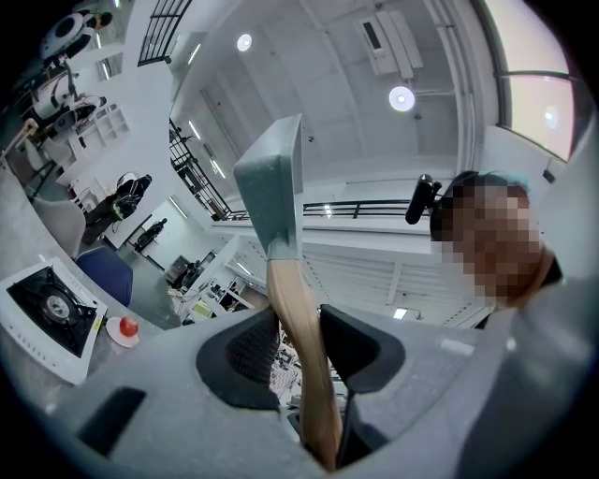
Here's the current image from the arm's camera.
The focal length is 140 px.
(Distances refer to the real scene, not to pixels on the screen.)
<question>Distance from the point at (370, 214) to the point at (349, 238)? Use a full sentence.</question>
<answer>The straight-line distance between the point at (349, 238) and the point at (370, 214) is 2.6ft.</answer>
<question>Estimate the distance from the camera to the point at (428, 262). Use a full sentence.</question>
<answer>The range from the camera to the point at (428, 262) is 4.0ft.</answer>
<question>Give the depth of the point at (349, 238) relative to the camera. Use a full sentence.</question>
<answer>The camera is separated from the point at (349, 238) by 5.7ft.</answer>
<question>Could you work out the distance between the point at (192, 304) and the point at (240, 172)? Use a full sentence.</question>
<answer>The Euclidean distance from the point at (192, 304) to the point at (240, 172) measures 10.9ft.</answer>
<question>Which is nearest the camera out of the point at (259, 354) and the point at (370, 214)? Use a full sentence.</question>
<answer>Of the point at (370, 214) and the point at (259, 354), the one nearer the lens is the point at (259, 354).</answer>
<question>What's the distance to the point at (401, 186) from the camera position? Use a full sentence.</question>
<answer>The distance between the lens and the point at (401, 186) is 9.0ft.</answer>
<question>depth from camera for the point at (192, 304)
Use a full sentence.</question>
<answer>From the lens, the point at (192, 304) is about 7.3ft away.</answer>
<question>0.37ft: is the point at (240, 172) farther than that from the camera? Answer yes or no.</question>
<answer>no</answer>
